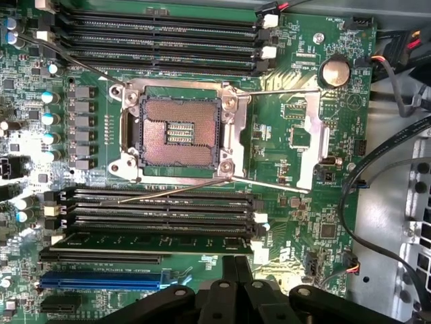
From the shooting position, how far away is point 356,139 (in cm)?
20.3

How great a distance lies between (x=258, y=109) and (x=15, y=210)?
0.658 ft

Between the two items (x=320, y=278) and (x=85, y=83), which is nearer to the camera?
(x=85, y=83)

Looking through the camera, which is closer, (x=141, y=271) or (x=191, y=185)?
(x=191, y=185)

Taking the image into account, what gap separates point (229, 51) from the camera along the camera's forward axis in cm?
19.1

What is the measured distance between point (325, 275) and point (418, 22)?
0.677ft

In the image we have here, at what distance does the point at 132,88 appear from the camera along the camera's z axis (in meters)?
0.190

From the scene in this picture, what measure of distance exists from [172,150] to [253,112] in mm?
68

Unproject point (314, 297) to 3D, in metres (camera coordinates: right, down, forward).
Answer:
(0.036, 0.048, 0.095)

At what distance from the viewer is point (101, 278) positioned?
202mm

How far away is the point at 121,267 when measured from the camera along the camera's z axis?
209 mm

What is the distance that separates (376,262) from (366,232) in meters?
0.029

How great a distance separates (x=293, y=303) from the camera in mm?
97

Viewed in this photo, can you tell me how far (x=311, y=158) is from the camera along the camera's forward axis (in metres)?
0.154

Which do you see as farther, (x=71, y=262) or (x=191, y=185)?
(x=71, y=262)

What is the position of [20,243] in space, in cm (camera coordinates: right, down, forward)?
(-15.0, 6.1, 20.3)

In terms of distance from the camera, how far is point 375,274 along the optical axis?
0.234m
